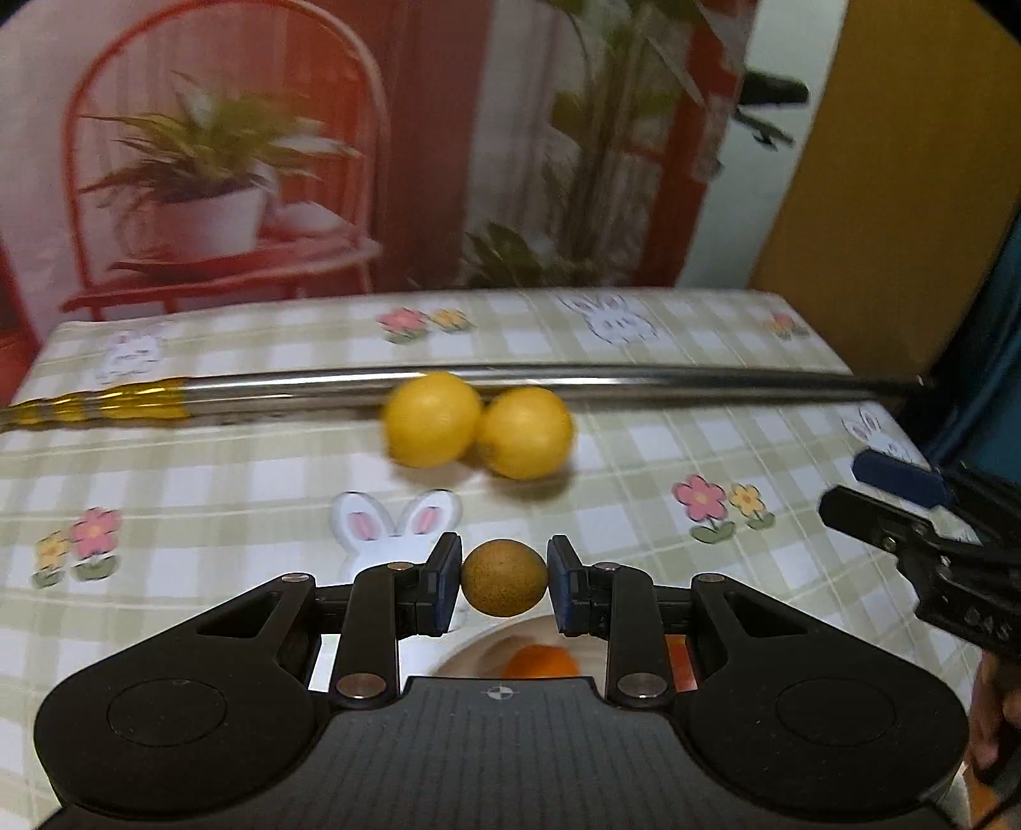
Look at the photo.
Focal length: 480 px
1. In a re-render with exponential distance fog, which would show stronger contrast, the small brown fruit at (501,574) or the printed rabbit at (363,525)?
the small brown fruit
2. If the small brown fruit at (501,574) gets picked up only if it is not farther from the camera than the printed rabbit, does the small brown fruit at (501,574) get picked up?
yes
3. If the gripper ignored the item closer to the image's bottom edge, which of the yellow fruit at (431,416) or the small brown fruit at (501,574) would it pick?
the yellow fruit
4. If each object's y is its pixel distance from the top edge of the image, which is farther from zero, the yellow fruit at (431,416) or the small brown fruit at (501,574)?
the small brown fruit
